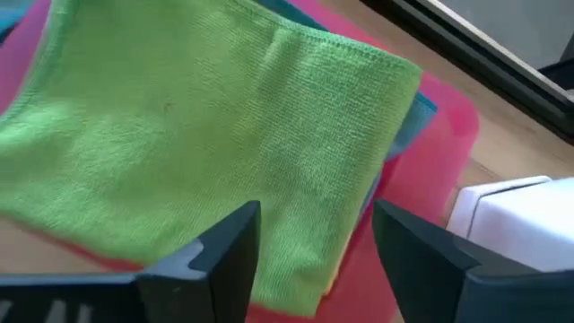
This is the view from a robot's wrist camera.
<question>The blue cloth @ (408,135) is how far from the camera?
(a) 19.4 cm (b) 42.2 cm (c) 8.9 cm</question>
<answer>(a) 19.4 cm</answer>
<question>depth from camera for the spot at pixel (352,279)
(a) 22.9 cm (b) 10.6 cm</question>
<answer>(a) 22.9 cm</answer>
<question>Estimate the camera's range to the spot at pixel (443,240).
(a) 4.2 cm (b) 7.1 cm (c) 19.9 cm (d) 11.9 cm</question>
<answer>(b) 7.1 cm</answer>
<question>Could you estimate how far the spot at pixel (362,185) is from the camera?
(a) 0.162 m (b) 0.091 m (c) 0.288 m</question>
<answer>(a) 0.162 m</answer>
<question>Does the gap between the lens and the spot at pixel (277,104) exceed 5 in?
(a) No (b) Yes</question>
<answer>(b) Yes</answer>
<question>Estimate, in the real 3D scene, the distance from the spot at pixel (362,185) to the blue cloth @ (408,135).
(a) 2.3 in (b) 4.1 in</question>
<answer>(a) 2.3 in</answer>
